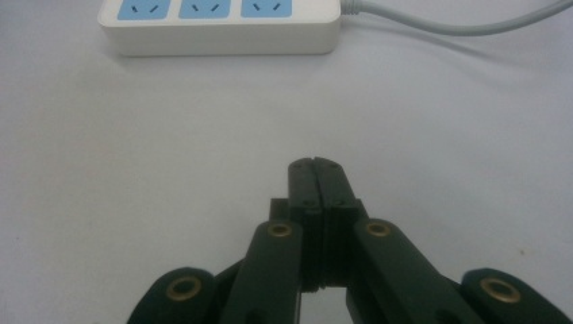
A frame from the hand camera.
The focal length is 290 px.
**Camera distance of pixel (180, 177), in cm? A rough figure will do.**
approx. 18 cm

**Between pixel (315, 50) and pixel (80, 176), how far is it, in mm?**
approx. 176 mm

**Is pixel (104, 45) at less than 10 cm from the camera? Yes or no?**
no

